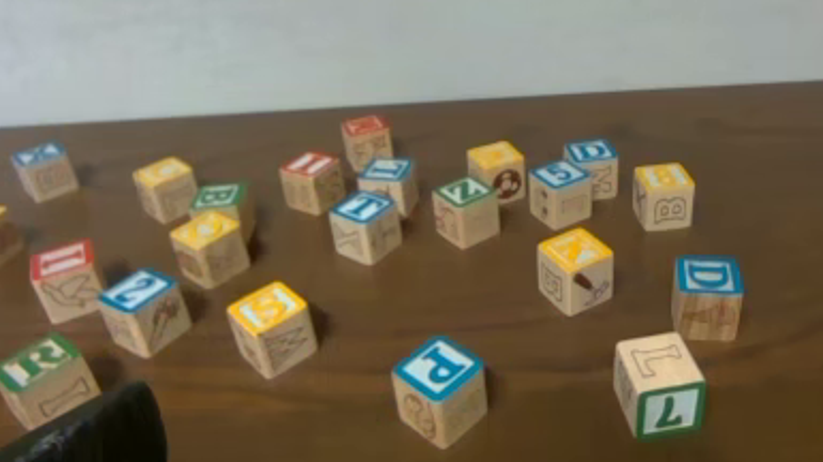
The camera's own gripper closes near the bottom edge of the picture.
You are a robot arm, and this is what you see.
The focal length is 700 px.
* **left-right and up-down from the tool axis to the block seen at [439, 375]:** 3 cm left, then 12 cm down
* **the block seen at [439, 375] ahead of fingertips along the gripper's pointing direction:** 16 cm
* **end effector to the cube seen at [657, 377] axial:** 16 cm
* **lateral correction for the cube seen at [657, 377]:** right
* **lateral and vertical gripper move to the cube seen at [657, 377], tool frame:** 6 cm right, then 12 cm down
